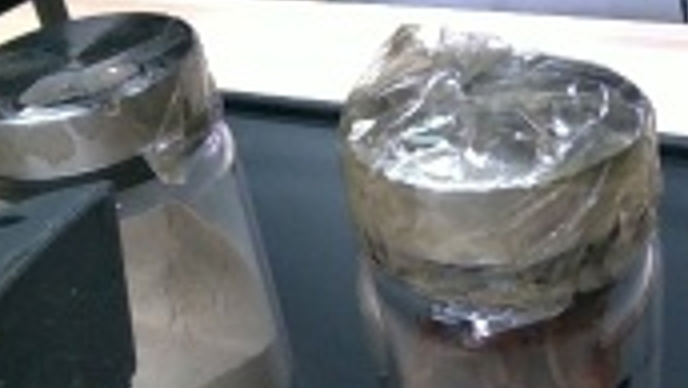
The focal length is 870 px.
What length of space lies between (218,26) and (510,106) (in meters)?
0.466

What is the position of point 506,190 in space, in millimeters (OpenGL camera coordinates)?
(32, 1, -169)

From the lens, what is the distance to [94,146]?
244mm

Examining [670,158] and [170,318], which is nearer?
[170,318]

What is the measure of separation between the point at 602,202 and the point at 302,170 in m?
0.270

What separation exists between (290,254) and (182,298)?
109 mm

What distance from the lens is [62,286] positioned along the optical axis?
0.086 meters

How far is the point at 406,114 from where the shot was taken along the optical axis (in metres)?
0.193

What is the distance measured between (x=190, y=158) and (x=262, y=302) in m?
0.058

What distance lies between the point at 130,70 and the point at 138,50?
1.3 centimetres

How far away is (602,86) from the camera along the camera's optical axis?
18.3 centimetres

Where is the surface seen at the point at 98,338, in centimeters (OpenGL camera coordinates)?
(-2.4, -1.4, -9.2)

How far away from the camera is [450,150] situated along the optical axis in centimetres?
18.2

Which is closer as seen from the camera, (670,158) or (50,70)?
(50,70)

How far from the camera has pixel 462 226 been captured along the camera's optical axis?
0.176 meters

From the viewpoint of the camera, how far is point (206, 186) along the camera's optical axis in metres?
0.267

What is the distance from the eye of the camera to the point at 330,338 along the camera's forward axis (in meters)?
0.324

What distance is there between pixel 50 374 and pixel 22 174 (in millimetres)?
174

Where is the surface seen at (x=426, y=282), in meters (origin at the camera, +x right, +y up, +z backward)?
(0.018, -0.018, -0.183)

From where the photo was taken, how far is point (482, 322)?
7.08 inches
